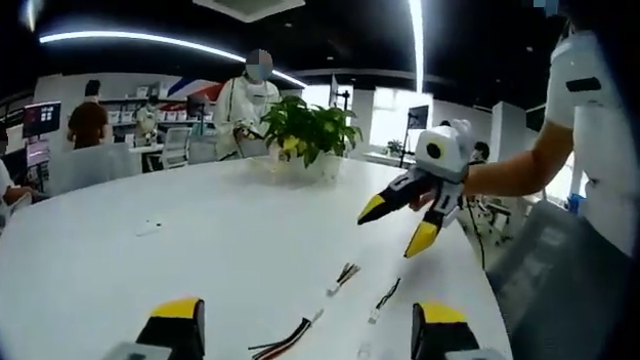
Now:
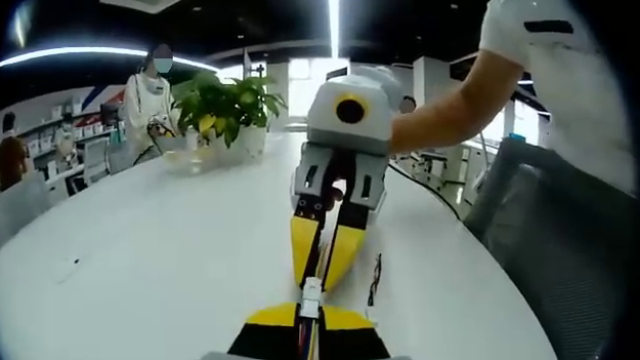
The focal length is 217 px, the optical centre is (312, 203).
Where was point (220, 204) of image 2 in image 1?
[291, 213]
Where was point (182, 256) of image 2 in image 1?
[253, 243]
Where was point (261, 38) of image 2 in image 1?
[350, 63]
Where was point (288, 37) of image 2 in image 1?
[375, 65]
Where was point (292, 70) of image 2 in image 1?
[377, 99]
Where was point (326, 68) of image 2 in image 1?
[409, 102]
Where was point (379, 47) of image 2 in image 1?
[461, 87]
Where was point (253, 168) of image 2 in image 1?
[327, 190]
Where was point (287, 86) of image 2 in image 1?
[371, 115]
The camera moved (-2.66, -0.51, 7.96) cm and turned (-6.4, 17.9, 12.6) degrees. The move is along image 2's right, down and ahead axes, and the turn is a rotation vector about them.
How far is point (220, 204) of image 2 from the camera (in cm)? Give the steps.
Match in image 1: (291, 213)
Lens distortion: small
Without the rotation = (291, 213) rotated by (6.4, -17.9, -12.6) degrees = (219, 201)
Disparity in y = 201 - 204 = -3 px, too small to triangulate
Estimated depth ~ 37.1 cm
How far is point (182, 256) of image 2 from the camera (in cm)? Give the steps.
Match in image 1: (253, 243)
Lens distortion: too large to triangulate
Estimated depth ~ 22.3 cm
